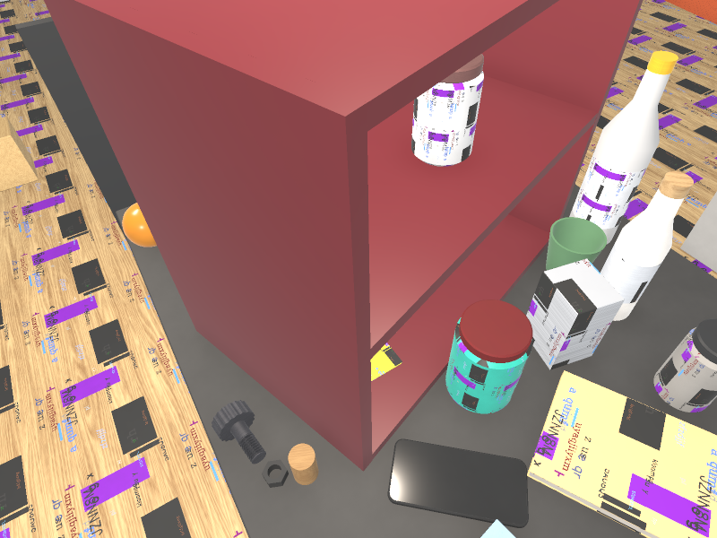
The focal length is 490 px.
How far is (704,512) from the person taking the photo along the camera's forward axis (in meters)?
0.526

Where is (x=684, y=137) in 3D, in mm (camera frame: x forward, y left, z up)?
(2305, -1526, 615)

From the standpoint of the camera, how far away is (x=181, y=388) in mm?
1485

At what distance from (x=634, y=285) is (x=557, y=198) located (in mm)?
183

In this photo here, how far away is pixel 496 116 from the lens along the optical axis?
65.1 centimetres

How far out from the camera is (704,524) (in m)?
0.518

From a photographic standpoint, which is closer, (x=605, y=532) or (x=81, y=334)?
(x=605, y=532)

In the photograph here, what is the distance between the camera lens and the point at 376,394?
628mm

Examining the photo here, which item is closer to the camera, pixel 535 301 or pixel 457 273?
pixel 535 301

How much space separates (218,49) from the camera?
0.293m

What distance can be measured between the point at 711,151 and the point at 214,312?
8.128 ft

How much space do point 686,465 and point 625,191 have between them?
0.381m

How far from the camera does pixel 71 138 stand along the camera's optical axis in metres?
2.440

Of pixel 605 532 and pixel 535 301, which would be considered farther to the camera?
pixel 535 301

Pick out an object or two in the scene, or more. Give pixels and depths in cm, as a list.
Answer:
- bolt (237, 428): 58.4 cm
- bottle (645, 242): 60.9 cm
- box (571, 312): 58.2 cm
- cylinder (303, 464): 54.0 cm

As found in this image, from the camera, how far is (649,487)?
0.545 metres

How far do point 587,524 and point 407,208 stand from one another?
0.395 meters

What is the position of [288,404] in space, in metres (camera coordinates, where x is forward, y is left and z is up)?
(0.626, 0.090, -0.173)
